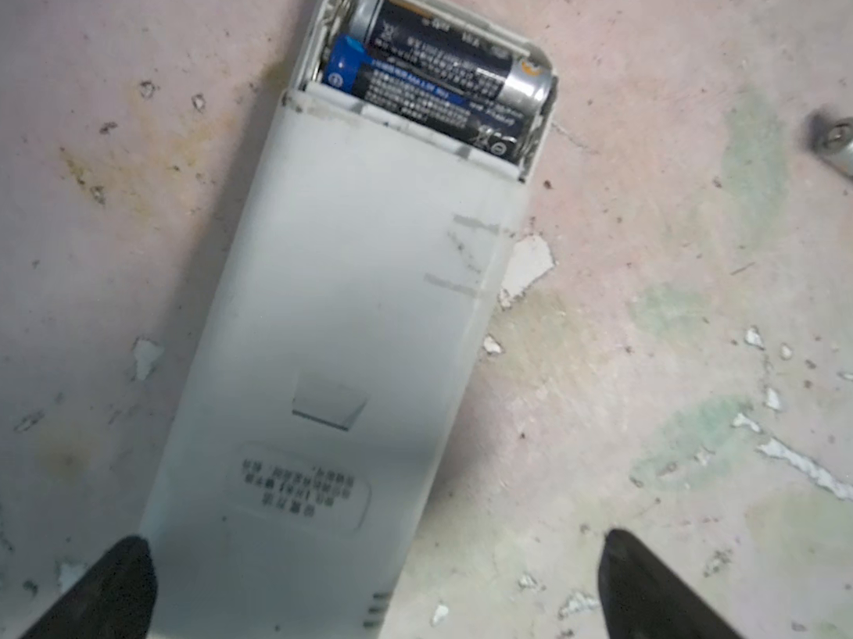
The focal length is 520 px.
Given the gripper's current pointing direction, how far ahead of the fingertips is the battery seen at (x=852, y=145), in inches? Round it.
2 inches
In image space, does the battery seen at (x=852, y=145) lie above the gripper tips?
yes
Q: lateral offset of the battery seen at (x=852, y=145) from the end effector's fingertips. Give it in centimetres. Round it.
11 centimetres to the right
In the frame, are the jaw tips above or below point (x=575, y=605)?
above
